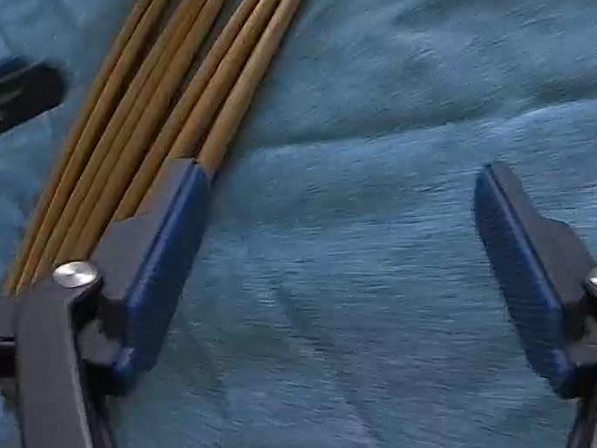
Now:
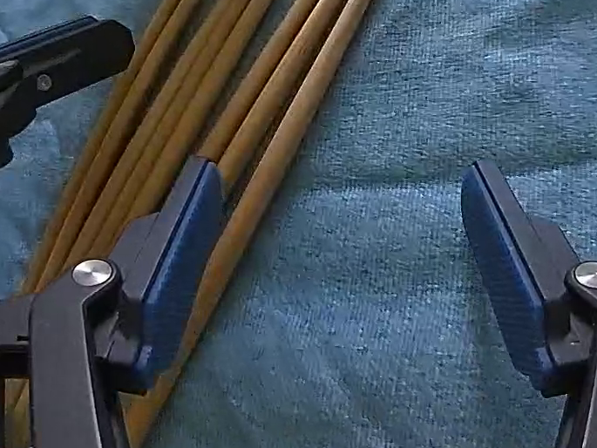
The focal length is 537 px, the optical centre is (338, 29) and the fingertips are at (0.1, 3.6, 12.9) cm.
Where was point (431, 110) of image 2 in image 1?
[347, 81]
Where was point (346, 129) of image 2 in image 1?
[281, 99]
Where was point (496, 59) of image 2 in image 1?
[400, 39]
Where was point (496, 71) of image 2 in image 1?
[399, 49]
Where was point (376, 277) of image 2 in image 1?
[303, 214]
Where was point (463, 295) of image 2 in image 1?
[371, 225]
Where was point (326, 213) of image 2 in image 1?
[264, 166]
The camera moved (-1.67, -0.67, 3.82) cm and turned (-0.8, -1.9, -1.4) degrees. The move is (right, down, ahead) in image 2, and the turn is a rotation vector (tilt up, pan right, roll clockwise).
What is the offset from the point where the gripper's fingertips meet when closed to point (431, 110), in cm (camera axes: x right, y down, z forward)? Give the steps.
In image 1: (347, 81)
Lens distortion: small
Corrected for the turn = (347, 81) rotated by (0.8, 1.9, 1.4) degrees = (364, 74)
Parallax in x = 364 - 431 = -67 px
Pixels from centre = 364 - 338 = 26 px
Depth = (focal length * move right - pixels from centre * move ahead) / parallax = (537 * (-1.67) - 26 * 3.82) / (-67) = (-896.79 - 99.32) / (-67) = -996.11 / (-67) = 14.9 cm
Right of the camera = (x - centre x) * depth / focal length = (431 - 338) * 14.9 / 537 = 2.6 cm
Down from the camera = (y - centre y) * depth / focal length = (110 - 29) * 14.9 / 537 = 2.2 cm
Offset = (right, down, depth) - fingertips = (2.6, 2.2, 14.9) - (0.1, 3.6, 12.9) = (2.5, -1.4, 2.0) cm
Between the fingers? no
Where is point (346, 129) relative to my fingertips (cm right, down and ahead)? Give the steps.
In image 1: (281, 99)
Lens distortion: small
Corrected for the turn = (281, 99) rotated by (0.8, 1.9, 1.4) degrees = (297, 90)
Parallax in x = 297 - 346 = -49 px
Pixels from centre = 297 - 338 = -41 px
Depth = (focal length * move right - pixels from centre * move ahead) / parallax = (537 * (-1.67) - (-41) * 3.82) / (-49) = (-896.79 - (-156.62)) / (-49) = -740.17 / (-49) = 15.1 cm
Right of the camera = (x - centre x) * depth / focal length = (346 - 338) * 15.1 / 537 = 0.2 cm
Down from the camera = (y - centre y) * depth / focal length = (129 - 29) * 15.1 / 537 = 2.8 cm
Offset = (right, down, depth) - fingertips = (0.2, 2.8, 15.1) - (0.1, 3.6, 12.9) = (0.1, -0.8, 2.2) cm
Between the fingers? no
